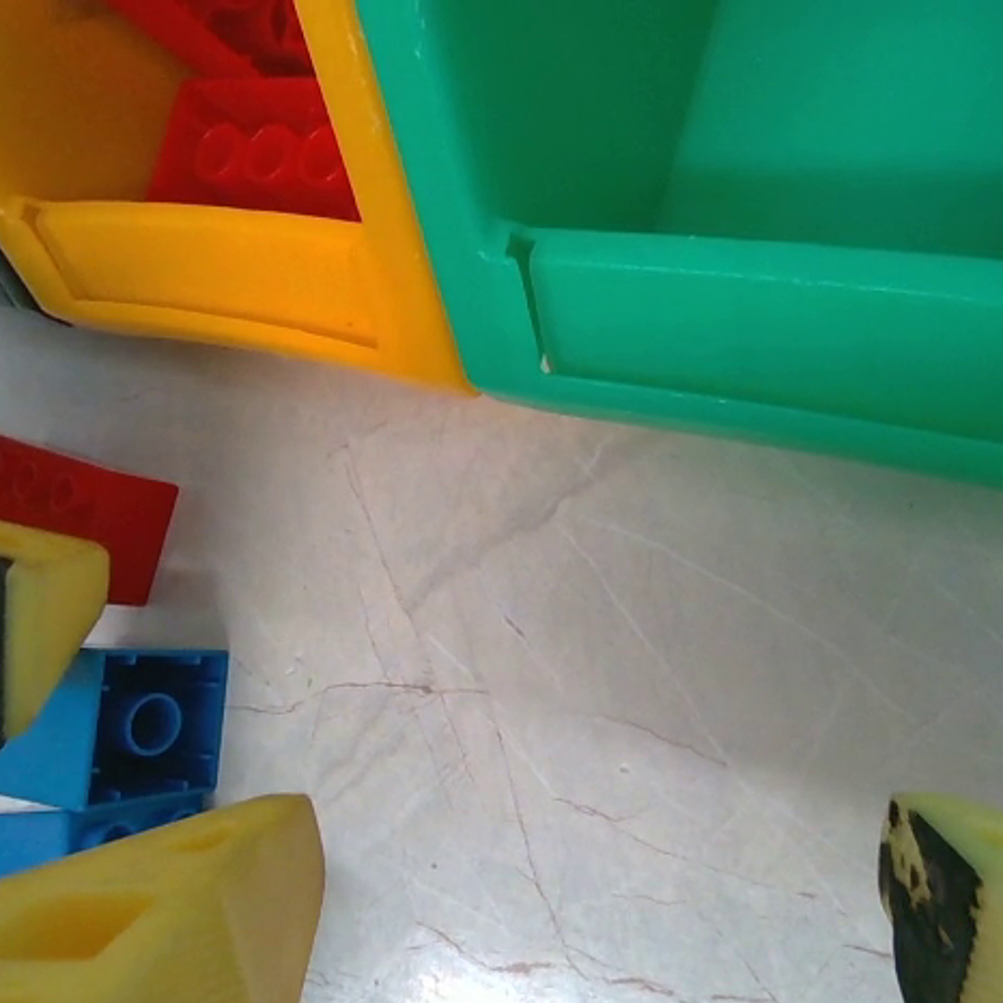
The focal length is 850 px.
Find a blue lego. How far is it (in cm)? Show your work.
Position in the image: (130, 730)
Edges: (99, 804), (102, 651)
Span in pixels = sqrt((102 - 99)^2 + (804 - 651)^2) = 153 px
Physical span: about 3.1 cm
Depth = focal length * physical span / span in pixels = 850 * 3.1 / 153 = 17.2 cm
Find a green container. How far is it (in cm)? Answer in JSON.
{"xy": [722, 216], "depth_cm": 15.0}
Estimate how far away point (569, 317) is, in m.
0.12
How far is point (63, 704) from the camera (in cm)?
17.2
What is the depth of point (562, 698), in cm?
15.5
